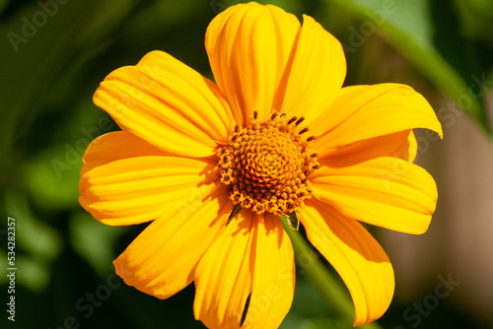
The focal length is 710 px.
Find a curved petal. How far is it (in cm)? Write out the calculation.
Location: (167, 105)
Opposite edges: (105, 79), (229, 131)
Size in pixels = √((229 − 105)² + (131 − 79)²) = 134 px
Actual size ≈ 2.6 cm
Distance from the camera = focal length × actual size / size in pixels = 710 × 2.6 / 134 = 13.8 cm
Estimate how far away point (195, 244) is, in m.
0.14
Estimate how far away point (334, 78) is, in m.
0.15
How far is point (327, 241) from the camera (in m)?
0.14
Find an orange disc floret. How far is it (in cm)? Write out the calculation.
Location: (268, 164)
Opposite edges: (263, 212), (275, 112)
Size in pixels = √((275 − 263)² + (212 − 112)²) = 101 px
Actual size ≈ 2.0 cm
Distance from the camera = focal length × actual size / size in pixels = 710 × 2.0 / 101 = 14.1 cm
